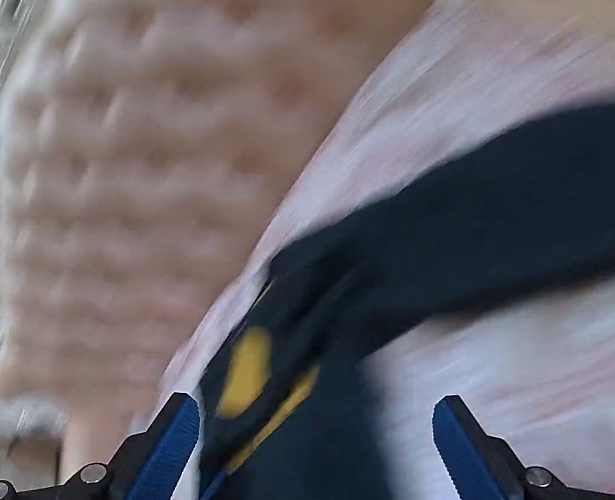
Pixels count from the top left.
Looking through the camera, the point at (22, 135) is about 20.0 inches away.
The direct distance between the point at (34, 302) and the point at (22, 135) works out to 15.1 inches.
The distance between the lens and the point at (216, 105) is 21.0 inches.
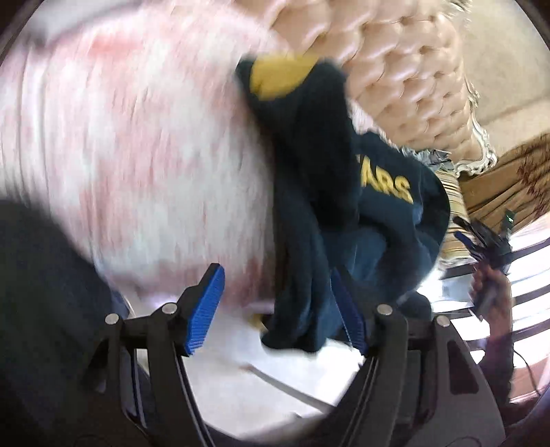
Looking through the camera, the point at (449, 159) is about 32.5 inches away.
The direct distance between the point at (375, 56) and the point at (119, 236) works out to 30.8 inches.
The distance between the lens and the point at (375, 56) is 19.1 inches.
